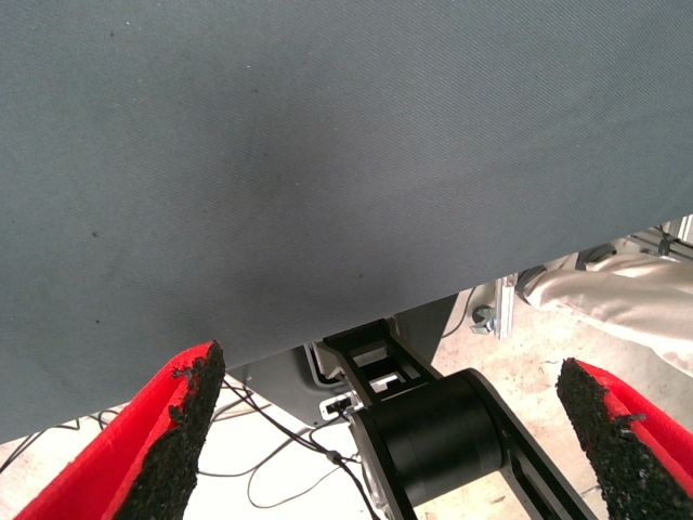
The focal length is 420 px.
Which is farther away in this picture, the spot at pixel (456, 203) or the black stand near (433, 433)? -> the black stand near (433, 433)
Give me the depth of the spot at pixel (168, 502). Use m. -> 0.071 meters
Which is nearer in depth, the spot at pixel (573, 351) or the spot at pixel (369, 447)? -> the spot at pixel (369, 447)
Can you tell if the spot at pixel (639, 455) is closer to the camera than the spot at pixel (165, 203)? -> yes
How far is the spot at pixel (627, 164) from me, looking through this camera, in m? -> 0.221 meters
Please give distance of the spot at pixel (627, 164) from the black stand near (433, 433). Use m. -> 0.348 meters
